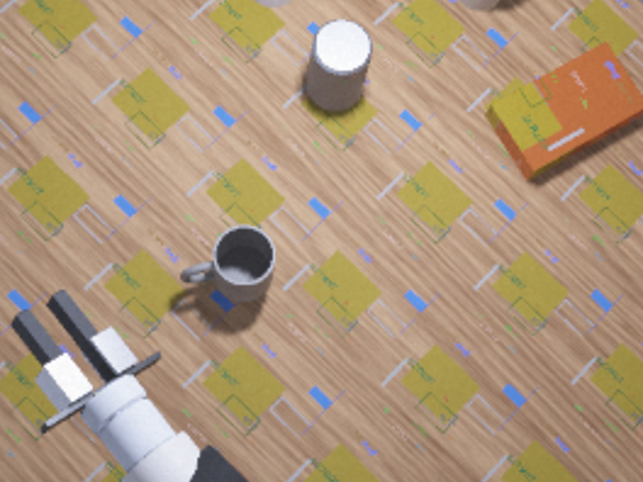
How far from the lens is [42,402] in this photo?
1.48 m

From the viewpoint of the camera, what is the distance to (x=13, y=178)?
1542mm

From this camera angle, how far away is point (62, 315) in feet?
4.14

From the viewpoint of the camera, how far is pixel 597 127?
5.123ft

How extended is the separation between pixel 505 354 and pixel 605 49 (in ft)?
1.25

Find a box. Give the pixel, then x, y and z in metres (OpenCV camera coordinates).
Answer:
[566, 110], at (0.284, -0.151, 1.564)

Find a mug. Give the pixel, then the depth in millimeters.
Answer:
(237,261), 1530 millimeters

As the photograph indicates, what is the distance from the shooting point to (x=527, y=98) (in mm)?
1565

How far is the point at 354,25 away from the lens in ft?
4.87

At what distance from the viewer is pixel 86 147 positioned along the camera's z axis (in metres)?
1.56

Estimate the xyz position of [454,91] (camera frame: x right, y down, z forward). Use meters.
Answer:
(0.157, -0.177, 1.603)

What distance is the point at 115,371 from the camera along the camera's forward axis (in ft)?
4.08

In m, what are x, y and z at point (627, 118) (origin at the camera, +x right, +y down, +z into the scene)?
(0.357, -0.144, 1.567)
